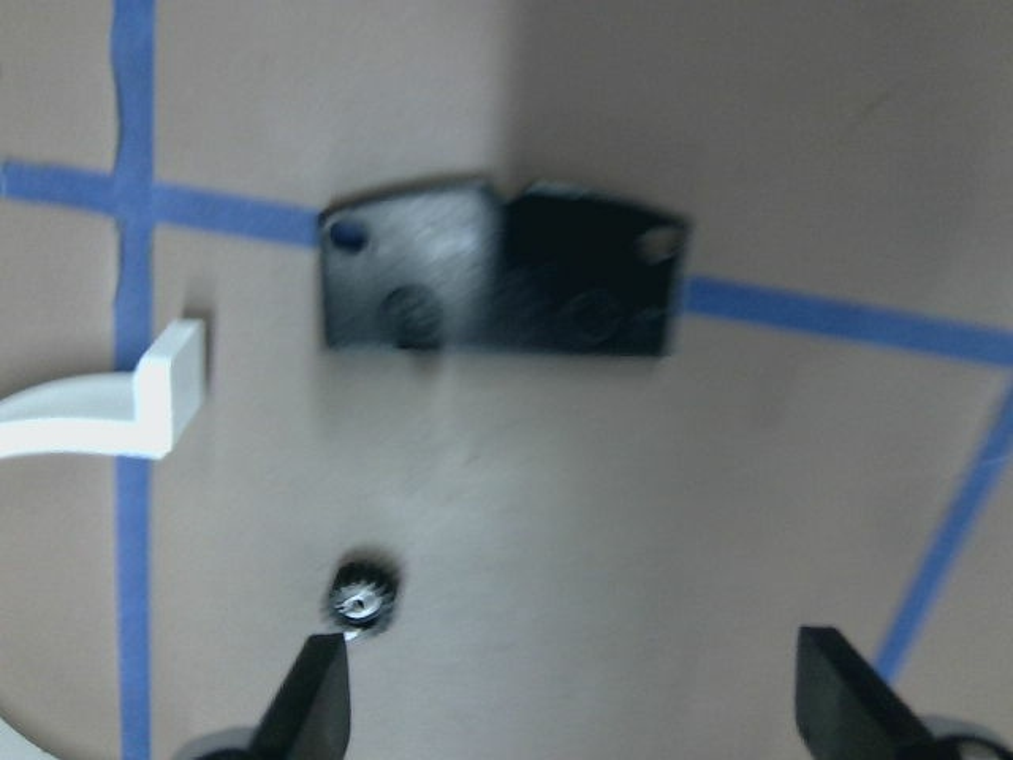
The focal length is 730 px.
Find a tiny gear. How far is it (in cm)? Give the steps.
Position in the image: (364, 592)
Opposite edges: (362, 562), (362, 634)
Size in the image = 634 - 562 = 72 px
Real size ≈ 2.1 cm
Distance from the camera = focal length * real size / size in the image = 730 * 2.1 / 72 = 21.3 cm
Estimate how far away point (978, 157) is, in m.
0.18
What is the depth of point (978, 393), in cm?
20.5
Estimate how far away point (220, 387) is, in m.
0.20
